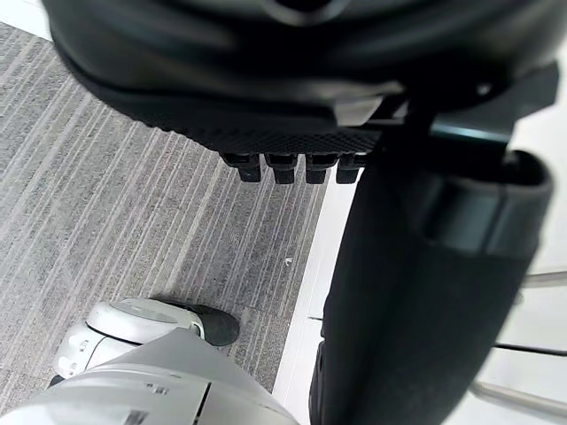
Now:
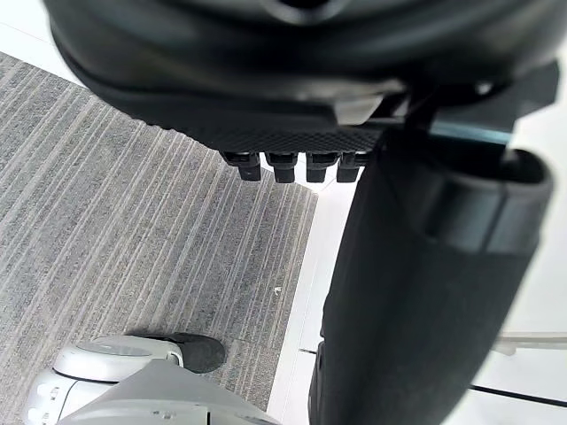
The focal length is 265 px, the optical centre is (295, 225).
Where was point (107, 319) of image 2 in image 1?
[124, 283]
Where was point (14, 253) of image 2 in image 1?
[36, 221]
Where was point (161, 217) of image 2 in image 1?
[173, 187]
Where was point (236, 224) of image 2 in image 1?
[247, 195]
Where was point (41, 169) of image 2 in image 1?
[58, 141]
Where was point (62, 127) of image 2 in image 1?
[76, 99]
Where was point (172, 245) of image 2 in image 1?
[184, 215]
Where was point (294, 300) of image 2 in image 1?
[305, 271]
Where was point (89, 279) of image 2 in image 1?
[107, 246]
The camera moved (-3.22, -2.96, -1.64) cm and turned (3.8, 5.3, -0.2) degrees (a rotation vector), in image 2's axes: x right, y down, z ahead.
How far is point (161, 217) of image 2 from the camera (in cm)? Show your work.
Same point in image 1: (173, 187)
Lens distortion: small
Without the rotation = (173, 187) rotated by (-3.8, -5.3, 0.2) degrees = (143, 203)
Parallax in x = 143 − 161 = -18 px
Pixels from centre = 143 − 295 = -152 px
Depth = (focal length × move right − pixels from centre × move ahead) / parallax = (265 × (-3.22) − (-152) × (-1.64)) / (-18) = (-853.3 − 249.28) / (-18) = -1102.58 / (-18) = 61.3 cm
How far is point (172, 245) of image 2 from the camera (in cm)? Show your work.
Same point in image 1: (184, 215)
Lens distortion: small
Without the rotation = (184, 215) rotated by (-3.8, -5.3, 0.2) degrees = (154, 232)
Parallax in x = 154 − 172 = -18 px
Pixels from centre = 154 − 295 = -141 px
Depth = (focal length × move right − pixels from centre × move ahead) / parallax = (265 × (-3.22) − (-141) × (-1.64)) / (-18) = (-853.3 − 231.24) / (-18) = -1084.54 / (-18) = 60.3 cm
